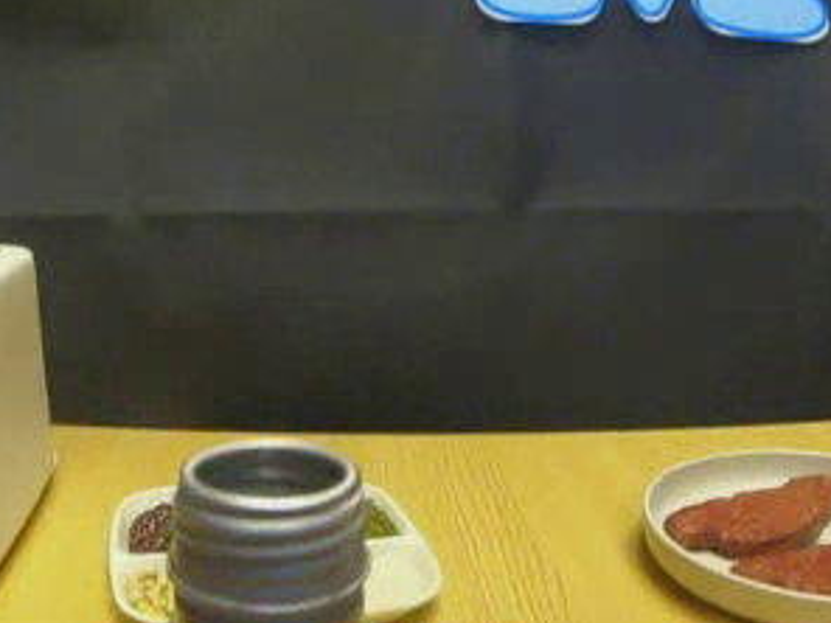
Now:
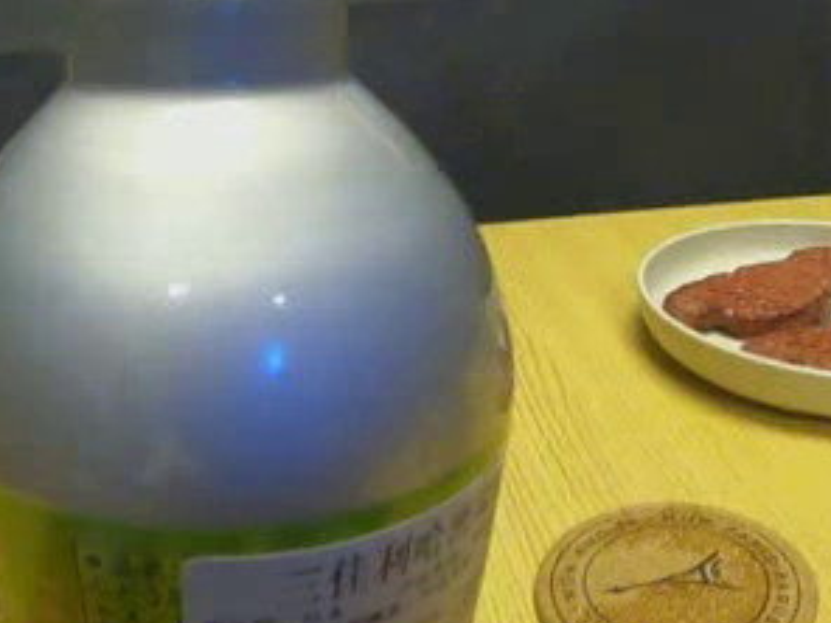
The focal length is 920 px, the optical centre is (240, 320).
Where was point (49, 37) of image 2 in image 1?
[115, 204]
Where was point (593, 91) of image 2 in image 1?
[619, 303]
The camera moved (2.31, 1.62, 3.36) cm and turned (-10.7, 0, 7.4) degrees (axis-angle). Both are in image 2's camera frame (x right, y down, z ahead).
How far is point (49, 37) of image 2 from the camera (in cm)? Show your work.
Match in image 1: (115, 204)
Lens distortion: too large to triangulate
Depth ≈ 63.9 cm
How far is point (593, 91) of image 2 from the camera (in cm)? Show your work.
Match in image 1: (619, 303)
Lens distortion: too large to triangulate
Depth ≈ 65.4 cm
